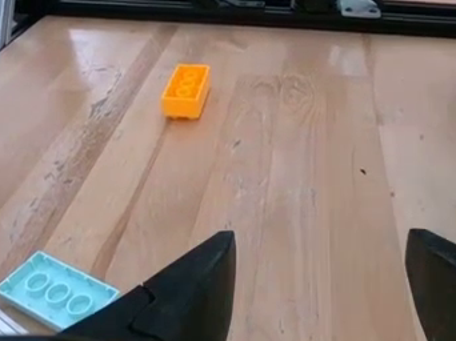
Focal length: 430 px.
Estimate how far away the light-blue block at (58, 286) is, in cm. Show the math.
Real span ≈ 3.4 cm
Endpoints: (42, 321), (69, 266)
Span in the image = √((69 − 42)² + (321 − 266)²) = 61 px
Distance from the camera = focal length × real span / span in the image = 430 × 3.4 / 61 = 24.0 cm
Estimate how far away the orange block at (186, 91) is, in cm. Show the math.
Real span ≈ 3.9 cm
Endpoints: (165, 90), (207, 92)
Span in the image = √((207 − 165)² + (92 − 90)²) = 42 px
Distance from the camera = focal length × real span / span in the image = 430 × 3.9 / 42 = 39.9 cm
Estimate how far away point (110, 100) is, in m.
0.42
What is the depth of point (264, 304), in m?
0.25
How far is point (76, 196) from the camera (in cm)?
31.7
